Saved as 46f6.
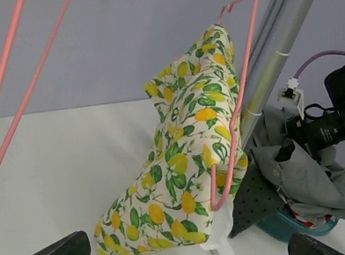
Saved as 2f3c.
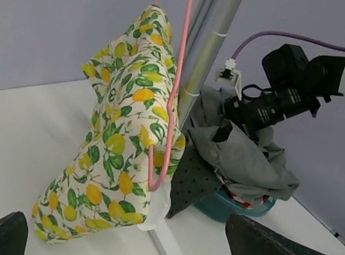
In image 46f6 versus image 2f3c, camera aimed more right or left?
left
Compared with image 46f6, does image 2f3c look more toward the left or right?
right
